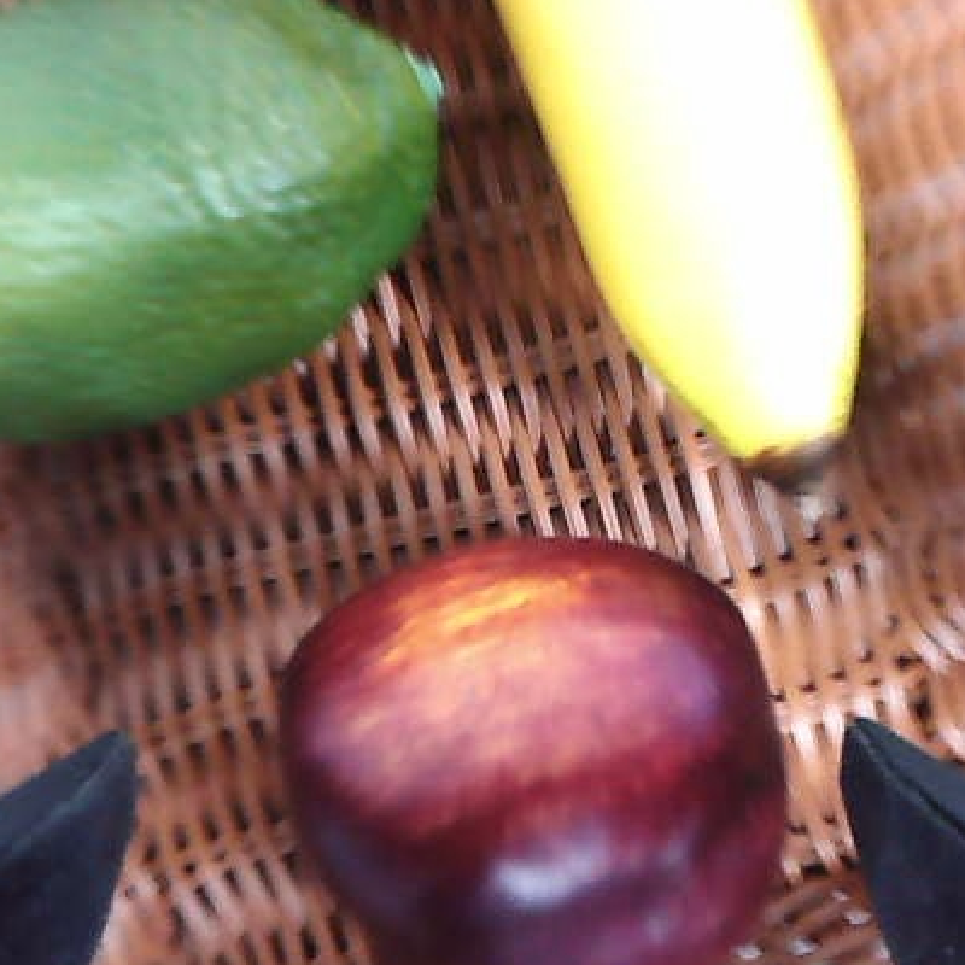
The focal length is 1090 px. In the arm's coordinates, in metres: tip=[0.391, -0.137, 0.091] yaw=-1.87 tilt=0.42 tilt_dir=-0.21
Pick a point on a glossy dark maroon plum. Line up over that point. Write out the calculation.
Glossy dark maroon plum: at (536, 790)
Spot straight below the gripper: (503, 754)
Gap right in the image ~ 0.003 m
Gap up in the image ~ -0.004 m
Image right, in the arm's axes = (cos(yaw), sin(yaw)) = (cos(-1.87), sin(-1.87)) = (-0.295, -0.956)
Image up, in the arm's axes = (-sin(yaw), cos(yaw)) = (0.956, -0.295)
Move = gap right * image right + gap up * image up = 0.003 * (-0.295, -0.956) + (-0.004) * (0.956, -0.295) = (-0.005, -0.002) m
Goal = tip + move = (0.391, -0.137) + (-0.005, -0.002) = (0.386, -0.139) m
Length of the move = sqrt((-0.005)**2 + (-0.002)**2) = 0.005 m
Already lined up (within 0.02 m)? 0.005 < 0.02, so yes
